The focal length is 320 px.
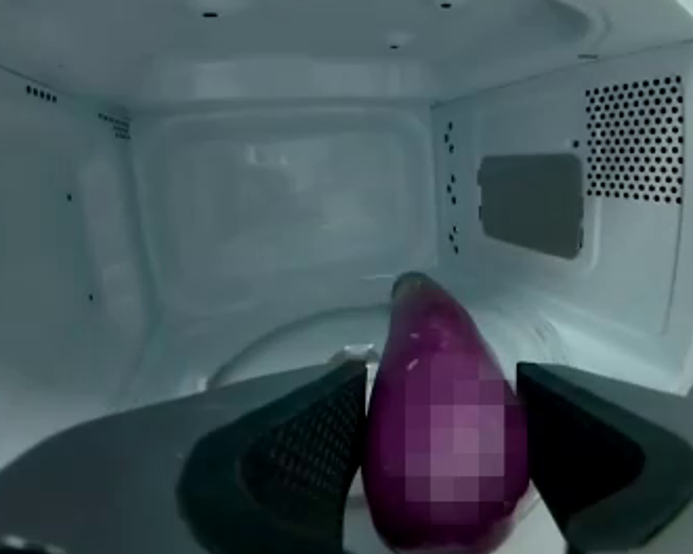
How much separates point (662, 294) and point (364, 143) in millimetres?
279

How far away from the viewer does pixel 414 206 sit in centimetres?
33.3

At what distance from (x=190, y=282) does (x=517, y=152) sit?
0.980 feet

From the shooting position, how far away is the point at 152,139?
24.5cm

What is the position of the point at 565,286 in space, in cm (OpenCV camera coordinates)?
(15.4, 1.2, 19.2)

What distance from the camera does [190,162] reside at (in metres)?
0.26

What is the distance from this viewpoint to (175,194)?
10.52 inches

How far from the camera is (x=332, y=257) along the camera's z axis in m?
0.33

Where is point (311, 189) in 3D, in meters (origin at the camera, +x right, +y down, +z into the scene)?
(-0.035, -0.081, 0.301)

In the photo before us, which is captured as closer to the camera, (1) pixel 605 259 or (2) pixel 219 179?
(1) pixel 605 259

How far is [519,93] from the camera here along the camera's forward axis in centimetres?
18.4

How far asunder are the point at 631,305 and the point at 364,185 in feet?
0.84

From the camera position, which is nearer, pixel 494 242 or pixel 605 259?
pixel 605 259

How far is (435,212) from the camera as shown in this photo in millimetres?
341

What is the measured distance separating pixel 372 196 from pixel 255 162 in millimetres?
118

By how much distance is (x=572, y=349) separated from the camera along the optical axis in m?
0.19

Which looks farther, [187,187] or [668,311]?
[187,187]
